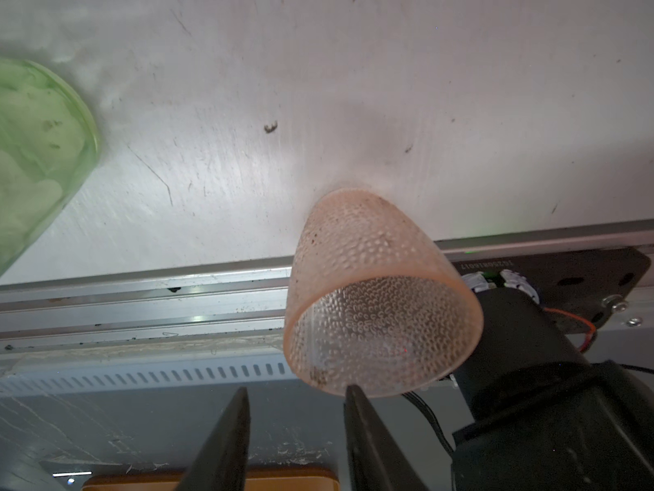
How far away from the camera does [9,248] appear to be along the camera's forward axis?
77 millimetres

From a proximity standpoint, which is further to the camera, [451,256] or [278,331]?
[278,331]

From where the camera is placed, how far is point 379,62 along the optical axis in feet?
0.407

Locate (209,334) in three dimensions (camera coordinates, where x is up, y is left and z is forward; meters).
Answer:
(-0.069, 0.098, 0.218)

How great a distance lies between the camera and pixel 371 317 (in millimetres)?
146

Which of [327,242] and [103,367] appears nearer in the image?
[327,242]

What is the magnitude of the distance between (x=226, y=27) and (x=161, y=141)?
5.9 cm

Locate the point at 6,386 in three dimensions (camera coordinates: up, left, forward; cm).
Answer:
(-13.0, 31.3, 23.0)

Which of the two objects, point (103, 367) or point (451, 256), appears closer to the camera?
point (451, 256)

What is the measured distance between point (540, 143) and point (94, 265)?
272 mm

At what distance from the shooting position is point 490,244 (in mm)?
181

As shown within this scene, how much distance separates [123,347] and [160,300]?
6.8cm

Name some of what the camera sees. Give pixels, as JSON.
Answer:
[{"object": "upright pink dotted glass", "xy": [375, 297]}]

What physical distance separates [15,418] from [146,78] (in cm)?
39.6

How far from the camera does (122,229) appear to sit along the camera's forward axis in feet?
0.509

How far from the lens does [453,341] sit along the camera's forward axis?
0.417 ft

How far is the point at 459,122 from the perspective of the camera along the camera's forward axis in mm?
143

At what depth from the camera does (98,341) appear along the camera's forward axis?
0.686 ft
